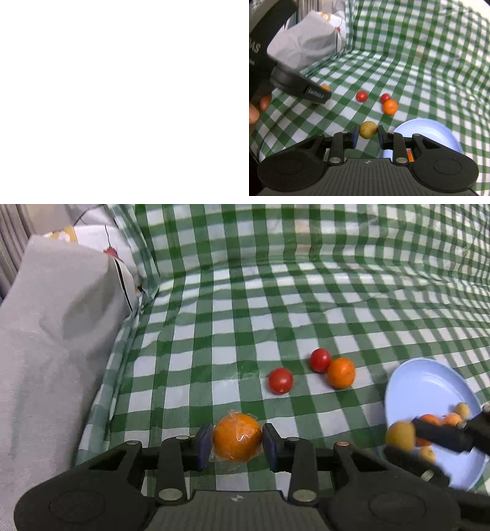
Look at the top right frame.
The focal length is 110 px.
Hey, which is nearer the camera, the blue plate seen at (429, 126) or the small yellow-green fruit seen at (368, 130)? The small yellow-green fruit, it seems.
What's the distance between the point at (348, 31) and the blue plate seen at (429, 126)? It comes to 52.1 centimeters.
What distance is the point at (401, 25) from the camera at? I'd estimate 40.3 centimeters.
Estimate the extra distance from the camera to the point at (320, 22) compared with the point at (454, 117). Estimated 7.0 centimeters.
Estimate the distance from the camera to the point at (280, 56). Depth: 24.7 centimeters.
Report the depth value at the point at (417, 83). 38.6 centimeters or so.
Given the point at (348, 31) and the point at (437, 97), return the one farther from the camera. It's the point at (348, 31).
